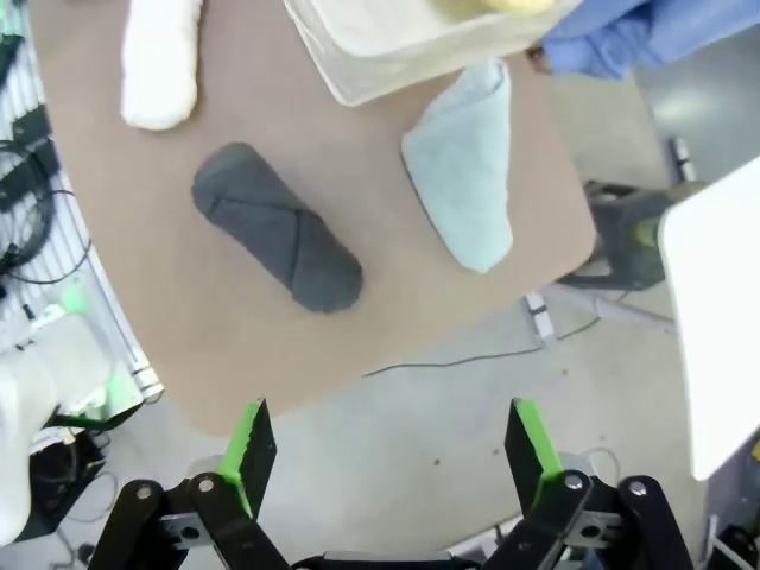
Measured across, the dark grey roll at 241,195 comes to 0.07 m.
In camera coordinates, the dark grey roll at 241,195 has a depth of 0.40 m.
In real life, the dark grey roll at 241,195 is about 0.21 m long.
